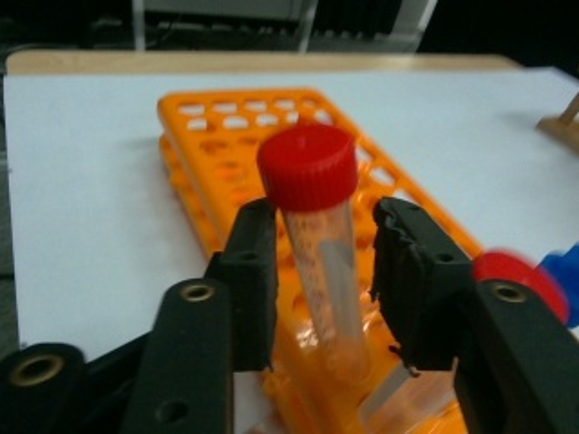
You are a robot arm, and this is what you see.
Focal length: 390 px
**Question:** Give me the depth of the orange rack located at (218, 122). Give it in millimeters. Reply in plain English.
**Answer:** The estimated depth of the orange rack located at (218, 122) from the camera is 241 millimeters.

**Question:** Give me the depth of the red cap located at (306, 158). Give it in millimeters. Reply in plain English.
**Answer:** The estimated depth of the red cap located at (306, 158) from the camera is 85 millimeters.

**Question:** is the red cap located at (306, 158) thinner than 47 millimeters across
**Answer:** yes

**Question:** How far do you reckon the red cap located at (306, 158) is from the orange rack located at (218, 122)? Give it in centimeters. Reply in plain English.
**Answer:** Measured point to point, the red cap located at (306, 158) and the orange rack located at (218, 122) are 17.0 centimeters apart.

